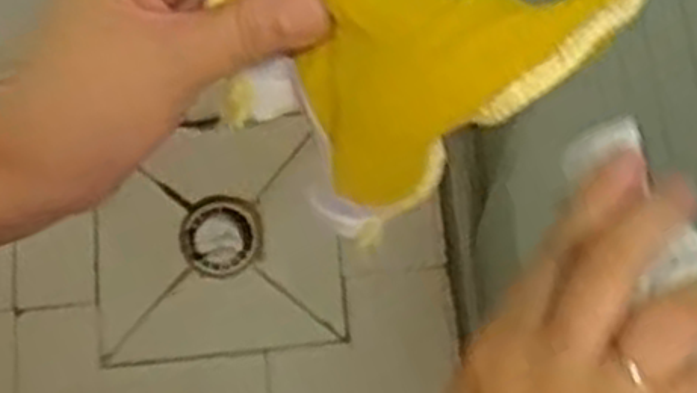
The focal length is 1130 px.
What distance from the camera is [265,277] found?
4.475 feet

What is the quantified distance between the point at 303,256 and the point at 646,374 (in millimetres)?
1017

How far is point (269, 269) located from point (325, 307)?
85mm

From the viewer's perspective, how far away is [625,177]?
0.379 meters

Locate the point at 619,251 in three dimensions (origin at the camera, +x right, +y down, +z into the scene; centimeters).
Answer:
(8.8, 1.8, 36.5)

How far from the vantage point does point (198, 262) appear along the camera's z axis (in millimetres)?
1370

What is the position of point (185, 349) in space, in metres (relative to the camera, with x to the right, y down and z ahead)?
(-0.192, 0.180, 1.341)

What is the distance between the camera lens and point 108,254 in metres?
1.361

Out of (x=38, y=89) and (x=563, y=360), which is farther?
(x=563, y=360)

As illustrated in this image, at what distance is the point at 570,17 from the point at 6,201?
17.7 centimetres

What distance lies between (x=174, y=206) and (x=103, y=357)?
19.6 cm

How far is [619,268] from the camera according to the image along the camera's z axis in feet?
1.192

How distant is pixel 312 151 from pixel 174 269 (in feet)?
0.713

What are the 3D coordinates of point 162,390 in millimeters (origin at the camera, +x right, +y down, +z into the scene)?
(-216, 225, 1327)

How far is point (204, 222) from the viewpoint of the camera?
1.376m

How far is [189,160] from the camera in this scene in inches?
53.95

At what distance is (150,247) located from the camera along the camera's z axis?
136.6 centimetres

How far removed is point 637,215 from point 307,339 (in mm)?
988

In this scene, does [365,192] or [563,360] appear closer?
[365,192]

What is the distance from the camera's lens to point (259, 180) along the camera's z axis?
1375mm
